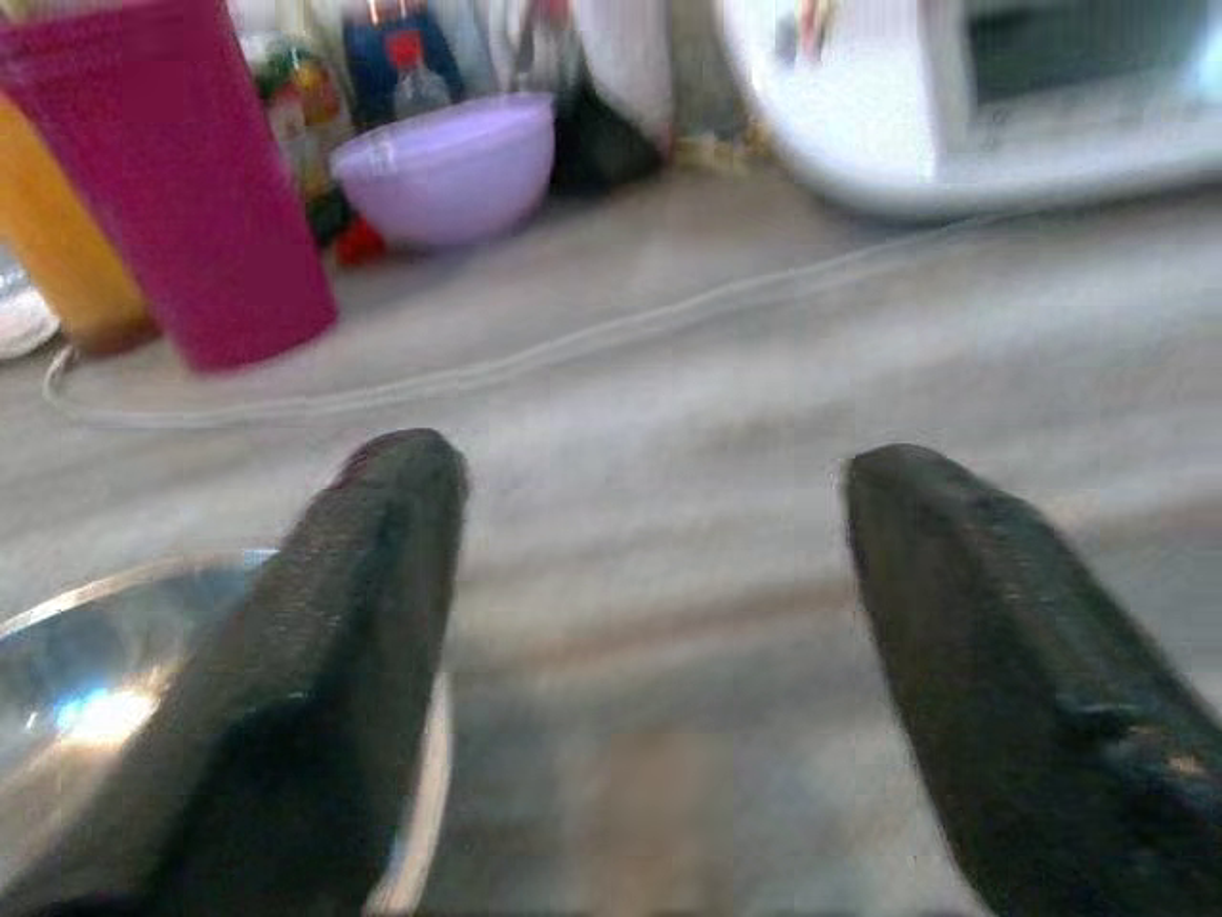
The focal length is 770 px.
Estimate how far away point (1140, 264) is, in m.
0.277
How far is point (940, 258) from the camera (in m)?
0.313
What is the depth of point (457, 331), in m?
0.360
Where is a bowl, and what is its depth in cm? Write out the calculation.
Location: (451, 176)
Edges: (354, 205), (554, 148)
Apparent size = sqrt((554 - 354)^2 + (205 - 148)^2) = 208 px
Actual size: about 11.7 cm
Depth = focal length * actual size / apparent size = 770 * 11.7 / 208 = 43.3 cm
